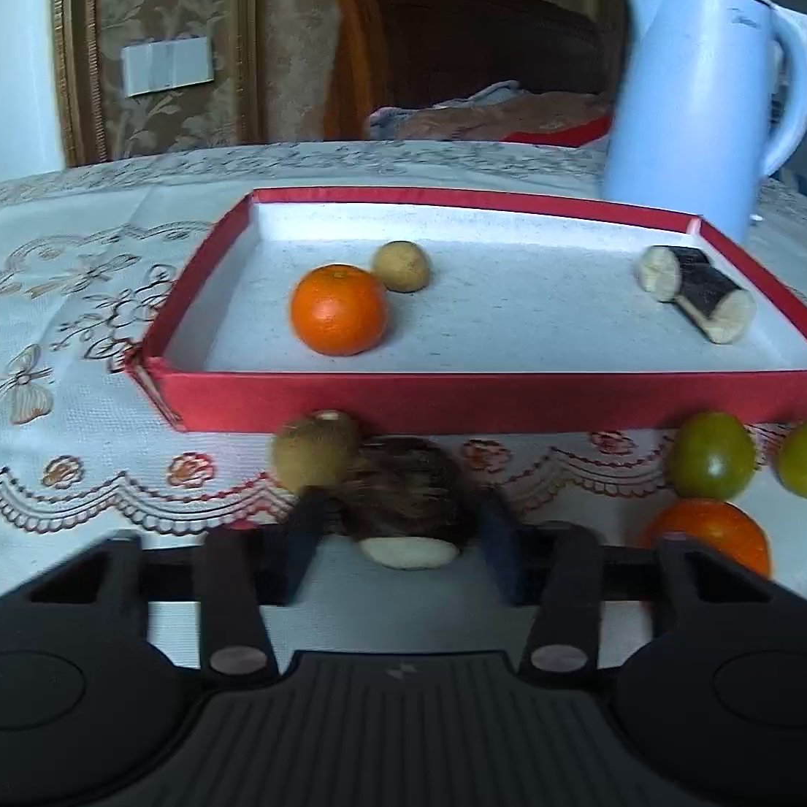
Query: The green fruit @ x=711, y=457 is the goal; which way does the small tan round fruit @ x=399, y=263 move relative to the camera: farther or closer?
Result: Closer
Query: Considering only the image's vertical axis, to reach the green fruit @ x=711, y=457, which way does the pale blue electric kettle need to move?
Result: Down
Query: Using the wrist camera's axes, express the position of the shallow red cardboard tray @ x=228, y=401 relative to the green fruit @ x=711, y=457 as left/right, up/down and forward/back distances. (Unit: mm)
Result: 166mm left, then 19mm up, then 17mm forward
